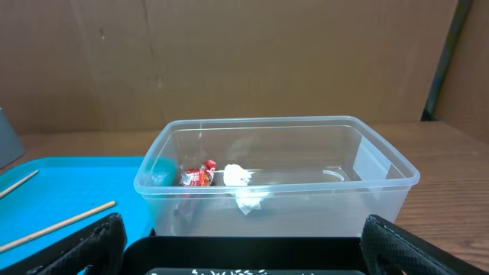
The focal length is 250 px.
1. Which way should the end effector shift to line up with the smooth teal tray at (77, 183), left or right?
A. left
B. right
A
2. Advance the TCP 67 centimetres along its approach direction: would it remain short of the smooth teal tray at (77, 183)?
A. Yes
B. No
B
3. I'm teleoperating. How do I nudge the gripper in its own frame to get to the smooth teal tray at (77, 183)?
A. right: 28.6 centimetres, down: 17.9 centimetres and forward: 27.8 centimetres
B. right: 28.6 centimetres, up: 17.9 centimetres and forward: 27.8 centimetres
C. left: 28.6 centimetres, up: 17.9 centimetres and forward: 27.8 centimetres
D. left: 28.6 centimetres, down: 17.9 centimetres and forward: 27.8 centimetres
D
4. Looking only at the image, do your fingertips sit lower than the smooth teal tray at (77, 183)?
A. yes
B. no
A
